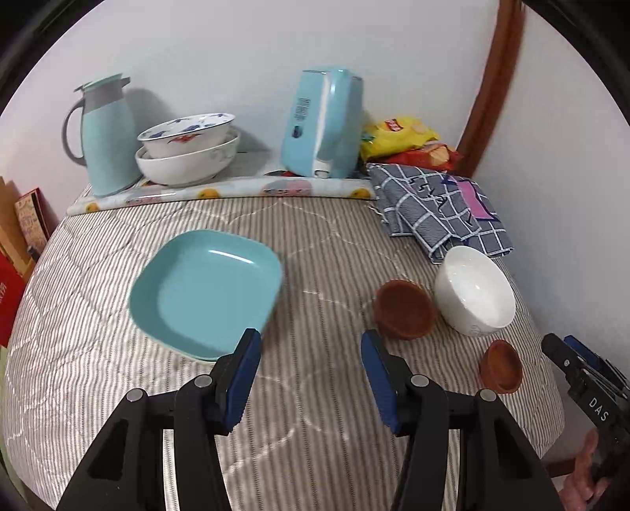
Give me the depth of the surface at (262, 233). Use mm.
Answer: I'd estimate 320 millimetres.
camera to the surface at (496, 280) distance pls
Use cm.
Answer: About 26.2 centimetres.
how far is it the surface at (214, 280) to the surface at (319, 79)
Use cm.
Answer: About 32.9 centimetres, straight-line.
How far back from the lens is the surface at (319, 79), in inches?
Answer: Close to 11.1 inches.
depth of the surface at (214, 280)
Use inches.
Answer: About 9.8 inches from the camera.
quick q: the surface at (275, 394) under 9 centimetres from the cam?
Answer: no
